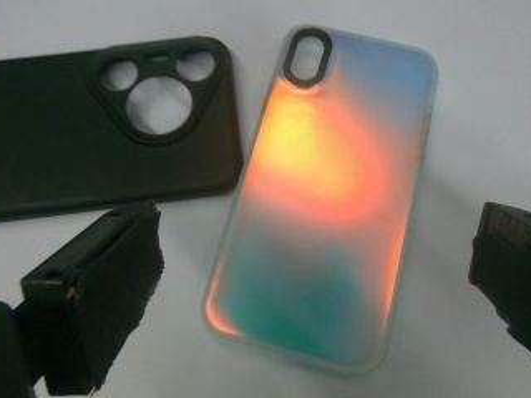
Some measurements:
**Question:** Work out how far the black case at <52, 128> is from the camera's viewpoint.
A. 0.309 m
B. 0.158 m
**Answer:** B.

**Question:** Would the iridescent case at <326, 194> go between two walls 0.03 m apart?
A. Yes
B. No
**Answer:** B.

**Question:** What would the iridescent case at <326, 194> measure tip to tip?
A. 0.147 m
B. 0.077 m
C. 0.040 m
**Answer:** A.

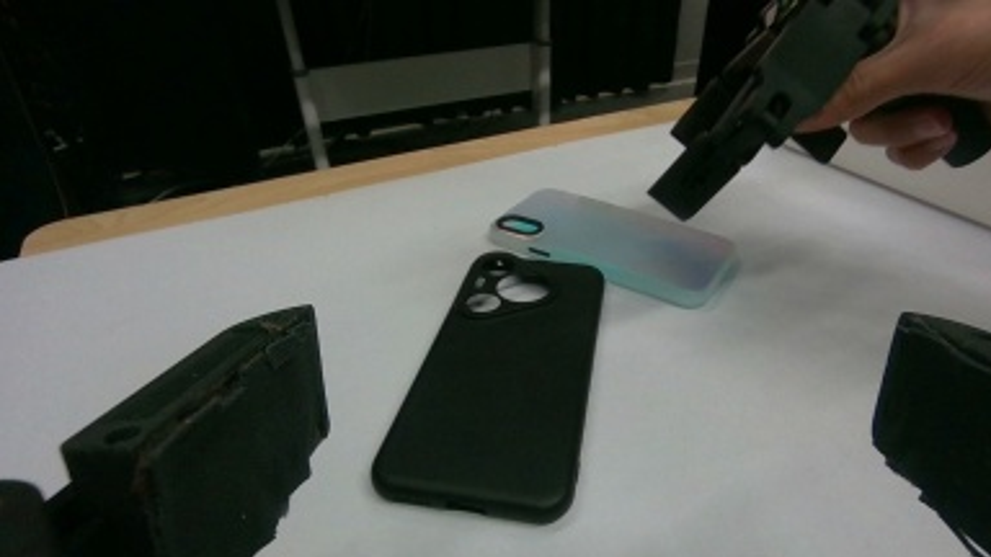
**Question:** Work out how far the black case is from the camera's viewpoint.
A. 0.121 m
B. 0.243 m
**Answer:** B.

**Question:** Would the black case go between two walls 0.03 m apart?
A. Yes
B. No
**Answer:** B.

